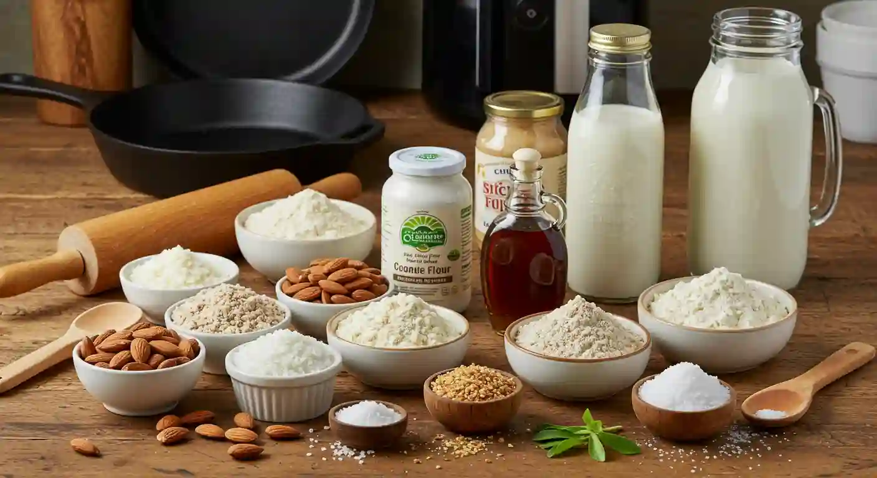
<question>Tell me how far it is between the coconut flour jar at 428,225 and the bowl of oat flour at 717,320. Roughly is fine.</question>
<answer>0.3 m</answer>
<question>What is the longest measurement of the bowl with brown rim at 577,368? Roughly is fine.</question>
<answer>0.1 m</answer>
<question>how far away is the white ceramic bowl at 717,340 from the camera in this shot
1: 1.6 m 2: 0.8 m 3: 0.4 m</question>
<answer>1</answer>
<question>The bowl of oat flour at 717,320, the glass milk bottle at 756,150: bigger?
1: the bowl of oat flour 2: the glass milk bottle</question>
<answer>2</answer>
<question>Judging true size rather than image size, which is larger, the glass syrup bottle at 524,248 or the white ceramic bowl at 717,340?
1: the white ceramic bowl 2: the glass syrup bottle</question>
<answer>2</answer>
